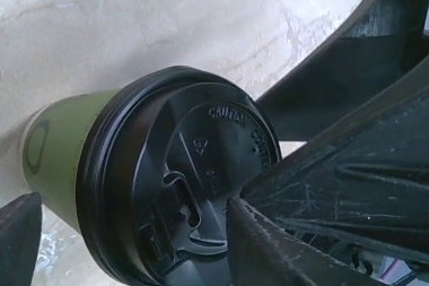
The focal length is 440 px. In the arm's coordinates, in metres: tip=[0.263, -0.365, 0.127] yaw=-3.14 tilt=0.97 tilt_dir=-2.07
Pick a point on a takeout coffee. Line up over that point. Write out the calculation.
Takeout coffee: at (127, 180)
Where the gripper would land: (132, 205)
Error right in the image ≈ -0.004 m
Error up in the image ≈ 0.010 m
Image right, in the arm's axes = (cos(yaw), sin(yaw)) = (cos(-3.14), sin(-3.14)) = (-1.000, -0.002)
Image up, in the arm's axes = (-sin(yaw), cos(yaw)) = (0.002, -1.000)
Move = error right × image right + error up × image up = -0.004 × (-1.000, -0.002) + 0.010 × (0.002, -1.000) = (0.004, -0.010) m
Goal = tip + move = (0.263, -0.365) + (0.004, -0.010) = (0.267, -0.375) m
Length of the move = √(0.004² + (-0.010)²) = 0.011 m
Already lined up (within 0.02 m)? 0.011 < 0.02, so yes
